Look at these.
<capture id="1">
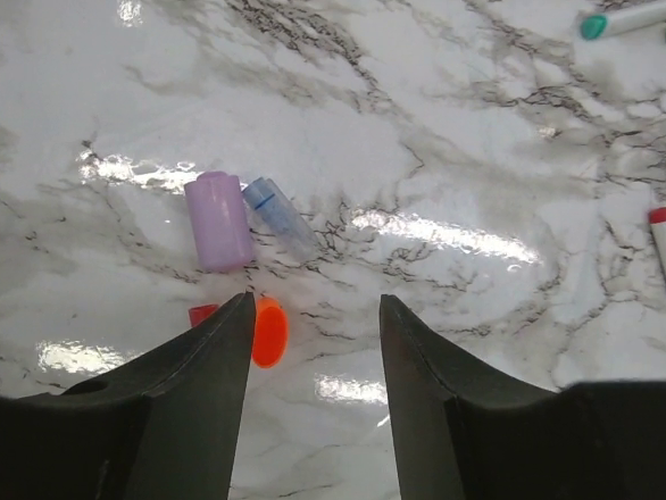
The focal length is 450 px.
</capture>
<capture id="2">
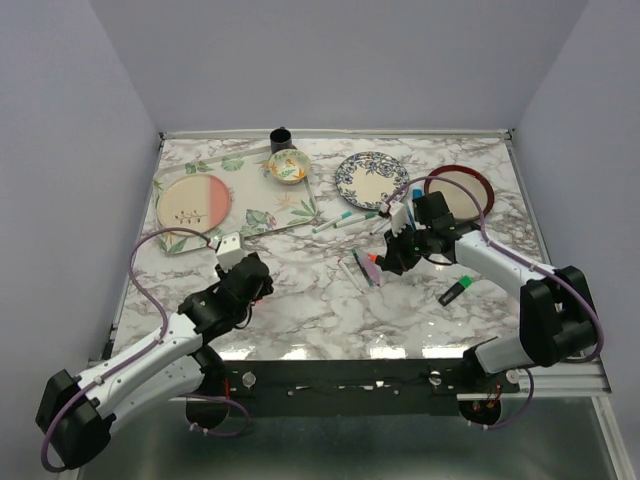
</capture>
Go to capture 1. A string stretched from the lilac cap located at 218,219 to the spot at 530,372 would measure 18.4 centimetres.
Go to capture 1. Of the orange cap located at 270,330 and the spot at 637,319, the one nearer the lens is the orange cap located at 270,330.
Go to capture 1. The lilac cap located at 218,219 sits 19.0 centimetres from the camera.
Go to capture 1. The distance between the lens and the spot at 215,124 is 20.7 centimetres.
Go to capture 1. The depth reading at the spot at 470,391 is 7.2 centimetres.
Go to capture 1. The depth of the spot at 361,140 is 22.2 centimetres.
